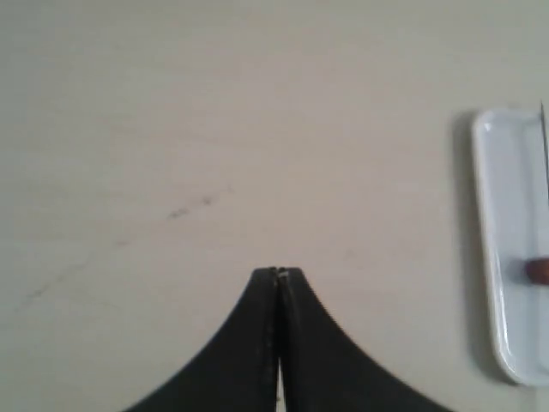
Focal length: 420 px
Operator: Is the white tray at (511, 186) found on the right side of the jaws from the camera's view? Yes or no?
Robot: yes
Operator: Tool tip moves 19 inches along its heading. Still short of the white tray afterwards? Yes or no?
Robot: no
